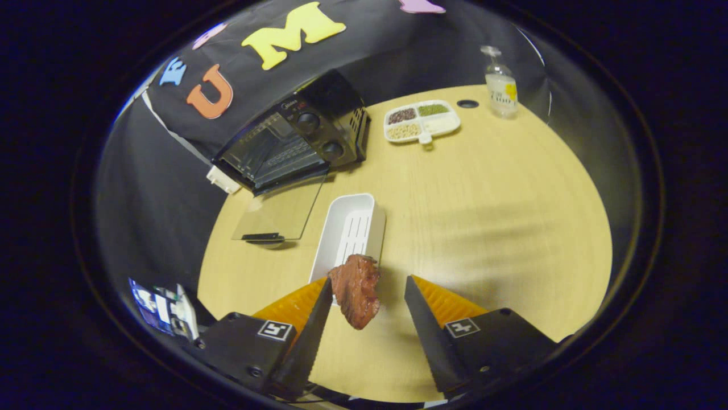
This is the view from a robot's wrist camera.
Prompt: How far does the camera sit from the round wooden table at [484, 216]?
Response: approx. 18.3 cm

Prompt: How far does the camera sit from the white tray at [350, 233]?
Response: approx. 25.0 cm

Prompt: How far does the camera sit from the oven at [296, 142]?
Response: approx. 45.2 cm

